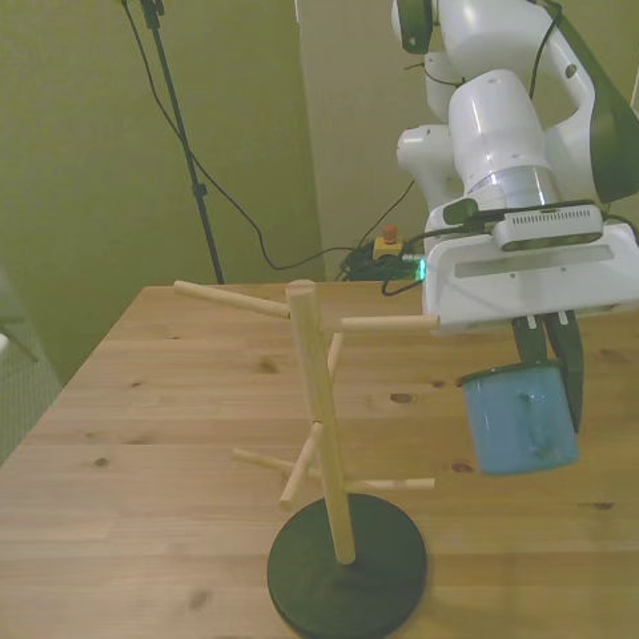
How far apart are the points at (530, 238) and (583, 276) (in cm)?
5.4
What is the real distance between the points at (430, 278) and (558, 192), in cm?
13.7
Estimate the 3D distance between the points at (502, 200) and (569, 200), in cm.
12.8
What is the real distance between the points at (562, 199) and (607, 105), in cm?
12.8
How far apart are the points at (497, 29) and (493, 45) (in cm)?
1.7
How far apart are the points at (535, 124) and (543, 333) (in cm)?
19.3
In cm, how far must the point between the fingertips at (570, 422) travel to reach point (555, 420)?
1.1
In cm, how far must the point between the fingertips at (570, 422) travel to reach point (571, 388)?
2.8
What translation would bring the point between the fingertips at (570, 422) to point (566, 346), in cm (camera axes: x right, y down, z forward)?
0.1, -6.0, 1.1
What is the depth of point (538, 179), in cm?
44.6
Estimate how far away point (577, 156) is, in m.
0.509
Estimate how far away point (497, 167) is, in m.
0.455
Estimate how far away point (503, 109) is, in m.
0.470
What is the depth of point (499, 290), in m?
0.436
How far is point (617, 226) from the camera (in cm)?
45.9
